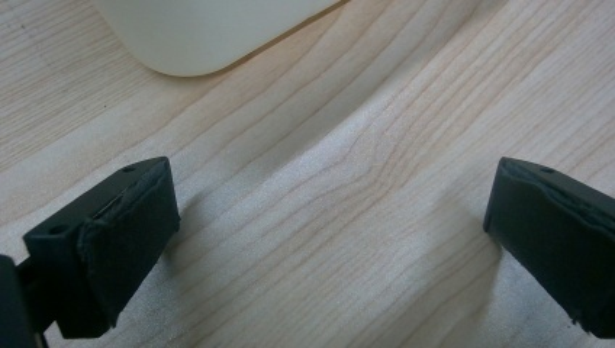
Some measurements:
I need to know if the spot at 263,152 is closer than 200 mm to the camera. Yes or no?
yes
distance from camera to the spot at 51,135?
The z-distance from the camera to the spot at 51,135 is 10.8 cm.
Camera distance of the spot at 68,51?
The z-distance from the camera to the spot at 68,51 is 12.2 cm.
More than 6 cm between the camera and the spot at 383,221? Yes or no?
yes
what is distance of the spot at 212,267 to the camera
The spot at 212,267 has a depth from the camera of 9.1 cm.
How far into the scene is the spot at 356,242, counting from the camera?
From where the picture was taken, the spot at 356,242 is about 9.3 cm away.
